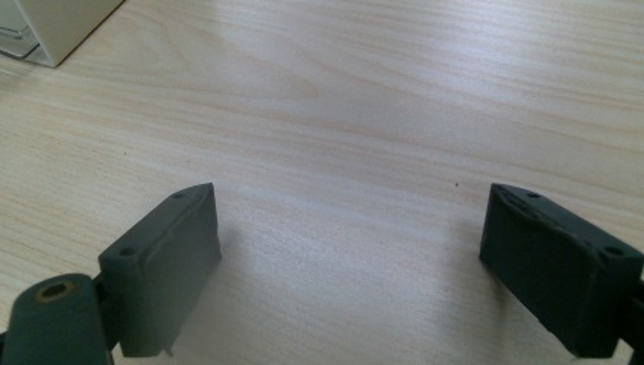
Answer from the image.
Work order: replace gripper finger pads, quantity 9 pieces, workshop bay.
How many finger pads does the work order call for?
The work order calls for 9 pieces.

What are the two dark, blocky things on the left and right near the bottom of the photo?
Gripper fingers

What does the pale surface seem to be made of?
It seems to be made of wood or a wood-look laminate.

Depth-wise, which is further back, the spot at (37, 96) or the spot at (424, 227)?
The spot at (37, 96) is further away.

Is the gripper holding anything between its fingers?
No, nothing

